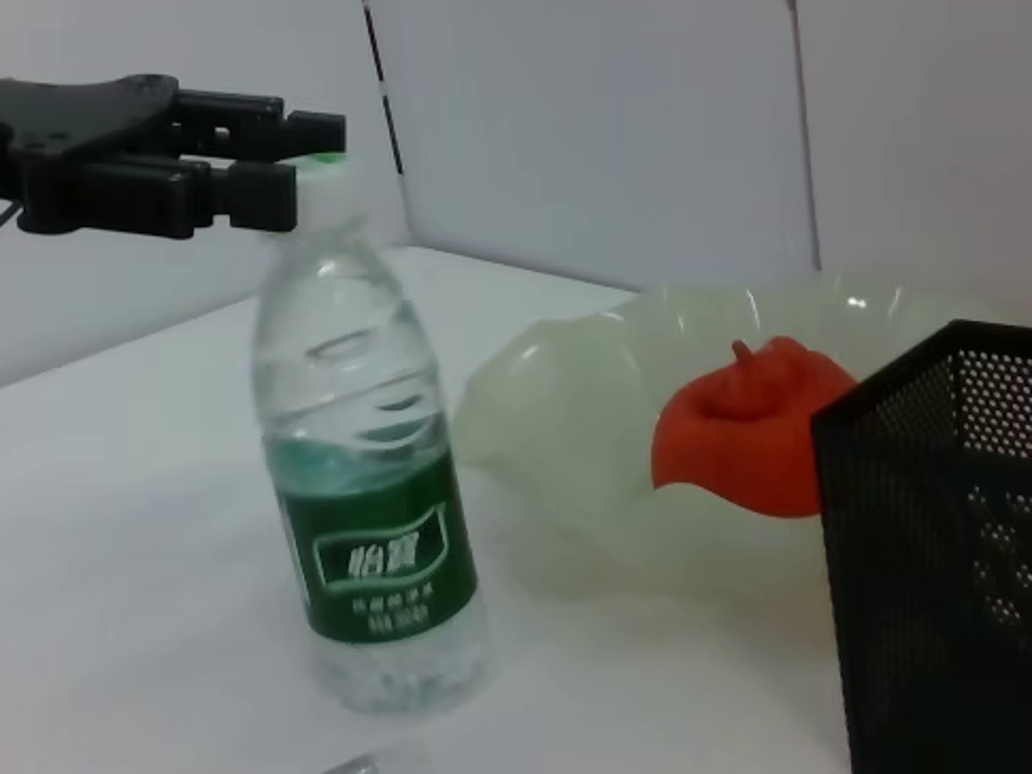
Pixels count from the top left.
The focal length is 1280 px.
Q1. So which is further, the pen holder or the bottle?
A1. the bottle

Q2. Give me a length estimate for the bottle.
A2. 18.0 cm

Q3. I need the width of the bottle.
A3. 5.7 cm

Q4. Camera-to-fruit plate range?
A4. 55.4 cm

